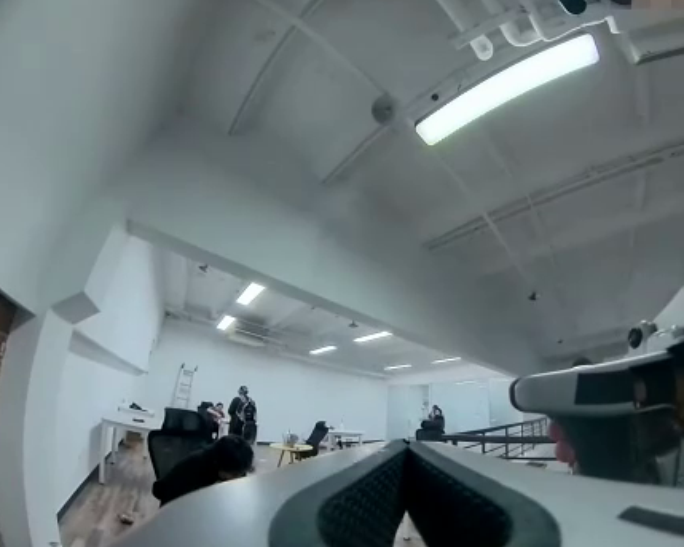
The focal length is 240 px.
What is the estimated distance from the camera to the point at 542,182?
1.958 meters

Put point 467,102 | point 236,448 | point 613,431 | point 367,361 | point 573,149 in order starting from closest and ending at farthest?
point 613,431, point 236,448, point 467,102, point 573,149, point 367,361

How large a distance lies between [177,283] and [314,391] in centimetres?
404.8

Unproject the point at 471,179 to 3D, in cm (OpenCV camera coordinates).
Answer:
(125.2, -101.4, 221.3)

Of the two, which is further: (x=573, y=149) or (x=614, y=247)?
(x=614, y=247)

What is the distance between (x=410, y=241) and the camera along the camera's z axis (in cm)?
301.9

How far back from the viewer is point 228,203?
5.960ft

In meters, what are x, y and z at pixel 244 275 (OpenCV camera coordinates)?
(-0.727, -0.002, 1.837)

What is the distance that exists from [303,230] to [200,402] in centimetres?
567.6

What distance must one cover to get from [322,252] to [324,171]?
84.7 cm

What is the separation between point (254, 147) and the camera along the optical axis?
6.850 feet

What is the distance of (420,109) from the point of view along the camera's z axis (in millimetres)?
1679

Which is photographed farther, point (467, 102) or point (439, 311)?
point (439, 311)

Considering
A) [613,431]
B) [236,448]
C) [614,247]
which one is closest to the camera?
[613,431]

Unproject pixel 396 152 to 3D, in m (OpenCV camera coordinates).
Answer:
(0.462, -1.157, 2.193)

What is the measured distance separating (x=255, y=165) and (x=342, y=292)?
1314 millimetres

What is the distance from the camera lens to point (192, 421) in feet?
4.731

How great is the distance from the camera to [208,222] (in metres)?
1.681

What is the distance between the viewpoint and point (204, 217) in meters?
1.677

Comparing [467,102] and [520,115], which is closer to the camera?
[467,102]

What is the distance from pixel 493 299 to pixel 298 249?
4003mm

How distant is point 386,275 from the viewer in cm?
256.4

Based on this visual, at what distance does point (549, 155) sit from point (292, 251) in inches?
98.77
